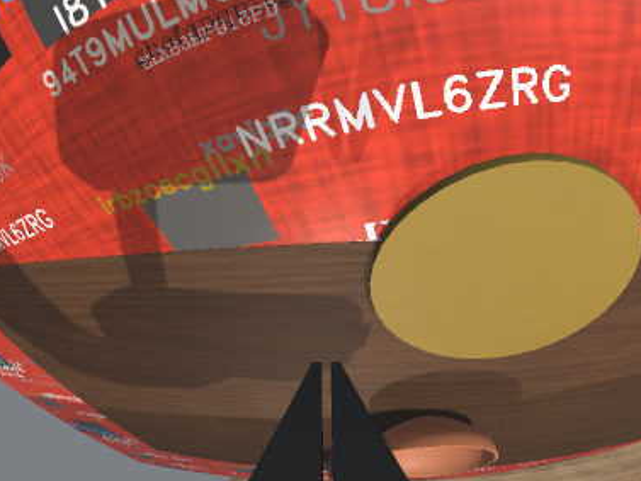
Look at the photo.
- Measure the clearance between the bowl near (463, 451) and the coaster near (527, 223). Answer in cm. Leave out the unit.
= 5.8
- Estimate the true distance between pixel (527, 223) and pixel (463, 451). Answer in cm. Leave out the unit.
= 20.0
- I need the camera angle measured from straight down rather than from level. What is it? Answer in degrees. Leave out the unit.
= 44
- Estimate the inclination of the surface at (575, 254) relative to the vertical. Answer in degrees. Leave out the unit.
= 90
